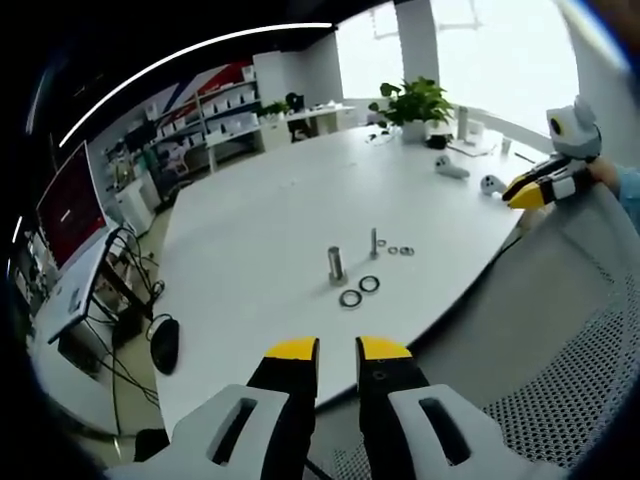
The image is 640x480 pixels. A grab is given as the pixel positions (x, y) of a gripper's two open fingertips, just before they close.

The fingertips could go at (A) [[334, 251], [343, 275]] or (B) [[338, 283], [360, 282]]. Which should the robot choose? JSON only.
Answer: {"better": "A", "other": "misses"}

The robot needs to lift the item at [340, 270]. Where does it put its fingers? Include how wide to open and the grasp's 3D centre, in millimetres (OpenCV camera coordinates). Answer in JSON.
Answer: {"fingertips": [[318, 266], [353, 262]], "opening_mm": 56, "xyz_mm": [4, 33, 335]}

